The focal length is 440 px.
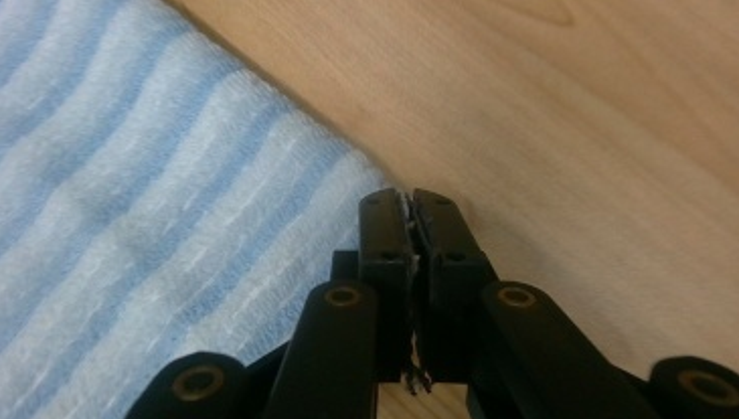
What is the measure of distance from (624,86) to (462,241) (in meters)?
0.082

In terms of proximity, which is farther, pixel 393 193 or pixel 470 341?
pixel 393 193

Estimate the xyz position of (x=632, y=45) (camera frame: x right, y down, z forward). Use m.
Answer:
(0.076, -0.047, 0.128)

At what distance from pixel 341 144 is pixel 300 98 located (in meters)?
0.019

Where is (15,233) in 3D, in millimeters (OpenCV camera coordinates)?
(-105, 7, 127)

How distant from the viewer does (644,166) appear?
0.122 m

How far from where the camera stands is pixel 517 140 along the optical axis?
12.5cm

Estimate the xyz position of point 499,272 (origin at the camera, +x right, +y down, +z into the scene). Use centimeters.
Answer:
(3.5, 1.7, 12.0)

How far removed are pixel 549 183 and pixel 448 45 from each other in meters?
0.050

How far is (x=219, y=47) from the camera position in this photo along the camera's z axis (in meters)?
0.134

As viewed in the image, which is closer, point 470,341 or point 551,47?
point 470,341

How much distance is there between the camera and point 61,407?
4.69 inches

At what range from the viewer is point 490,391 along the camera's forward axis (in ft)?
0.236

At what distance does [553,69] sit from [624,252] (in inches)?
2.16

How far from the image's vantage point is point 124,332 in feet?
0.398

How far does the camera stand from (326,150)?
0.126 meters

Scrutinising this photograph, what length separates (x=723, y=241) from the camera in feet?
0.388

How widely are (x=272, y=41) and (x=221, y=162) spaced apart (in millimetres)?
40

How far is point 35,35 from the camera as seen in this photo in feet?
0.453

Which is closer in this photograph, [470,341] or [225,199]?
[470,341]
